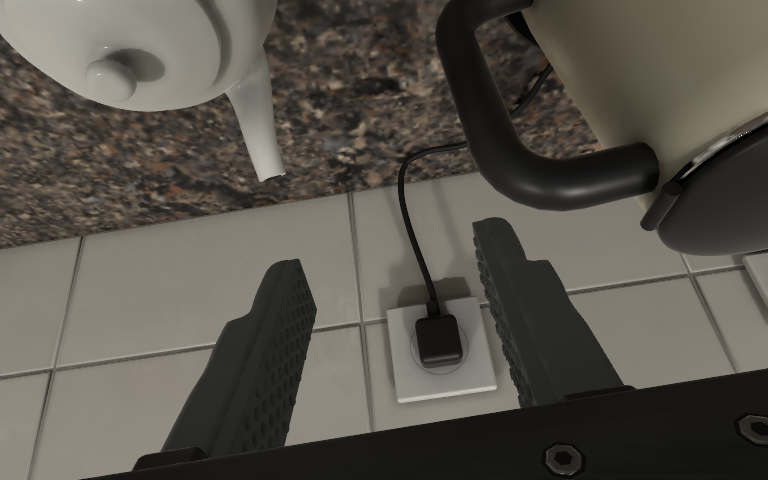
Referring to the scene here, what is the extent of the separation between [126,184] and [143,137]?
0.249 ft

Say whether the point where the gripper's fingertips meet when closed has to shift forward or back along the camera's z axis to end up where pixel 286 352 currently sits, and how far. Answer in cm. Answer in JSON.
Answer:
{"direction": "back", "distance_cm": 3.0}

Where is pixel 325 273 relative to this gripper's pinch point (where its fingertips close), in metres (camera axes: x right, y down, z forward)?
(-0.061, 0.025, 0.339)

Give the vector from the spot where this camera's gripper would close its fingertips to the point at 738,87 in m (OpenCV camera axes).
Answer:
(0.129, -0.065, 0.029)

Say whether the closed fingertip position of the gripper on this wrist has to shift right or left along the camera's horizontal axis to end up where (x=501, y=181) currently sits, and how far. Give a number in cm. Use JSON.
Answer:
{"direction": "right", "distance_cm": 5.1}

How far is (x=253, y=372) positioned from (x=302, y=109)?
0.356m

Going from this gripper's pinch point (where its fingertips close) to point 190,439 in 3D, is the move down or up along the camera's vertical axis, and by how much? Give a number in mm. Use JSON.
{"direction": "down", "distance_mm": 28}

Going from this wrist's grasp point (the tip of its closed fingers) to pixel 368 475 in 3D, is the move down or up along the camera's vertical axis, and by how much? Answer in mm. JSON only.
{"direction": "down", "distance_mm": 20}

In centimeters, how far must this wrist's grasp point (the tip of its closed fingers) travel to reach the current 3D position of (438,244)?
34.4

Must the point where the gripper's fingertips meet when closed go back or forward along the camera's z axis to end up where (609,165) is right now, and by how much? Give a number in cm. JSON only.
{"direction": "forward", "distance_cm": 5.9}

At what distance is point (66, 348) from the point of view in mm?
486

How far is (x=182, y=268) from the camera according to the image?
0.515m

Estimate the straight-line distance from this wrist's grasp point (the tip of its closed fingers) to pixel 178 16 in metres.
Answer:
0.148

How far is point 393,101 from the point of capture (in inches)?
17.02

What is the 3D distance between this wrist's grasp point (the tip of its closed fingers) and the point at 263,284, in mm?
39

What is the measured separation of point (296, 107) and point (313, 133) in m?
0.035

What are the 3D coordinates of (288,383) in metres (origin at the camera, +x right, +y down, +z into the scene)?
(-0.023, 0.035, 0.119)

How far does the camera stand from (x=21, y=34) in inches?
8.29

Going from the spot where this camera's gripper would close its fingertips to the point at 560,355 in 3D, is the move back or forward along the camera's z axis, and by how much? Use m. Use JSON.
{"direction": "back", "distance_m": 0.066}

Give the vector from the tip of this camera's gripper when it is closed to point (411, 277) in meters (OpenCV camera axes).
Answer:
(0.025, 0.028, 0.326)
